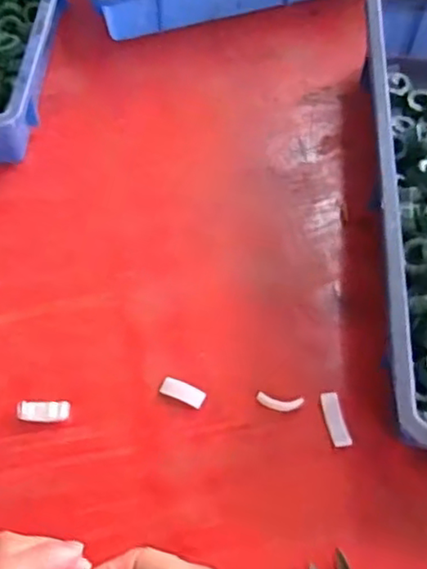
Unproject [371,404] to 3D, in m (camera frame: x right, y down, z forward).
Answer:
(0.120, 0.090, 0.501)

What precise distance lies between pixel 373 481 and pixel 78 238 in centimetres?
31.4

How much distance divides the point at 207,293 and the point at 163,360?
0.07 m

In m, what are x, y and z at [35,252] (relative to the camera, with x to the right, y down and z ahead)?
(-0.161, -0.029, 0.553)

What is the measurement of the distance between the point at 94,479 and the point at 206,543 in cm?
9.1

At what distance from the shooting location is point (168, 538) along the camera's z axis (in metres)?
0.46

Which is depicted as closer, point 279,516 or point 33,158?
point 279,516

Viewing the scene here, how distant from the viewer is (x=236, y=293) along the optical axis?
54.3 cm

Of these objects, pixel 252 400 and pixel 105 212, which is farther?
pixel 105 212

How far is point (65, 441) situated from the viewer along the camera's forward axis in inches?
18.87

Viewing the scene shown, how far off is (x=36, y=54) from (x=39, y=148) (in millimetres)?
95

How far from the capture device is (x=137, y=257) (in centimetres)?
55.8

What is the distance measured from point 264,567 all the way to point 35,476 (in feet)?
0.57

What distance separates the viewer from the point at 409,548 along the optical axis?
0.47 meters

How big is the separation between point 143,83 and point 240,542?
448mm

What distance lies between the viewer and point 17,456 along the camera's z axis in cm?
47.3

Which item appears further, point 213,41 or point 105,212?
point 213,41

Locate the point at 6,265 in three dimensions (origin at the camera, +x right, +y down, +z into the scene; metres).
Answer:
(-0.185, -0.017, 0.544)

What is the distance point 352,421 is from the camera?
1.625 feet

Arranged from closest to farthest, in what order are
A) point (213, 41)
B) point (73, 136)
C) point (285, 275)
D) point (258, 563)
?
point (258, 563), point (285, 275), point (73, 136), point (213, 41)

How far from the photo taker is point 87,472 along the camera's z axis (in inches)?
18.53

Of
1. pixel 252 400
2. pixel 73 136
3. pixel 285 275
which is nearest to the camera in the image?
pixel 252 400

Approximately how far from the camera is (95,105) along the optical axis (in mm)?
634
